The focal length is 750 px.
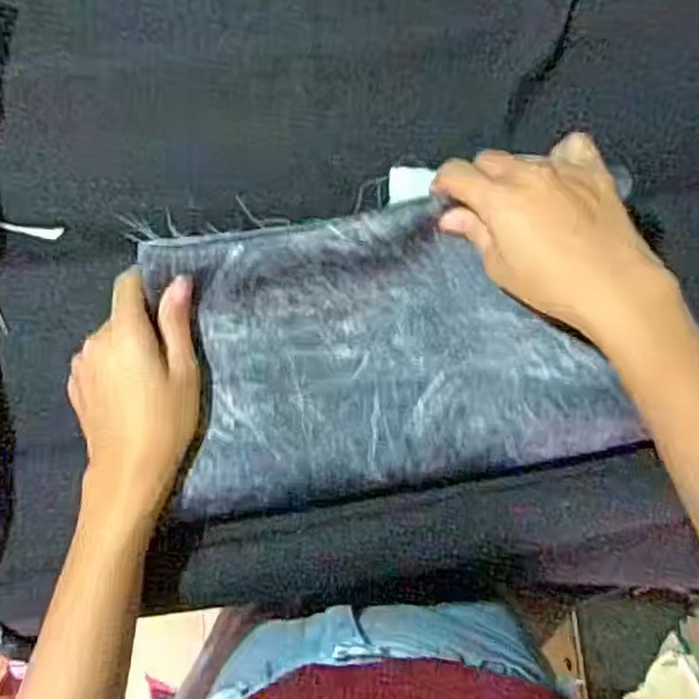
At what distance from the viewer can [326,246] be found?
0.436 meters

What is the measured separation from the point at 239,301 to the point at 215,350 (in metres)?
0.033

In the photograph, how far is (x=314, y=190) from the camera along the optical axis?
535 millimetres

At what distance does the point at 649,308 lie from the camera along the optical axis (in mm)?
367

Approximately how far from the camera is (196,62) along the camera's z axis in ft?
1.859

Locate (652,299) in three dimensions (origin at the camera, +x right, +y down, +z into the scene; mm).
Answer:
(146, -24, 368)

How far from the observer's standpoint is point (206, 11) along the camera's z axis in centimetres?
57.0

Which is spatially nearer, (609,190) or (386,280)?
(609,190)

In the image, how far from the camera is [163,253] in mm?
430

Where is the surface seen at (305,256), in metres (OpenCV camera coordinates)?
(-0.025, -0.053, 0.436)

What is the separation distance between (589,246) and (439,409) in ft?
0.397

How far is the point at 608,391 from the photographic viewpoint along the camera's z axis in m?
0.423

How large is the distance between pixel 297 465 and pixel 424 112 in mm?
270

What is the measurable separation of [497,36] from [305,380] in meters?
0.285

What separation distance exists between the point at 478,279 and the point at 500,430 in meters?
0.090

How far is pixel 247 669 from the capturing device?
0.472m

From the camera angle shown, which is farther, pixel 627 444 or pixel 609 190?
pixel 627 444

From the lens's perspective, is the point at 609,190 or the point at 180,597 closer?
the point at 609,190

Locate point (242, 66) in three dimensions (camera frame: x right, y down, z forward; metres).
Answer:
(-0.079, -0.206, 0.567)

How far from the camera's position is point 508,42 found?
0.543m

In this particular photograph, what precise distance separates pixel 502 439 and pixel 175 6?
395 mm
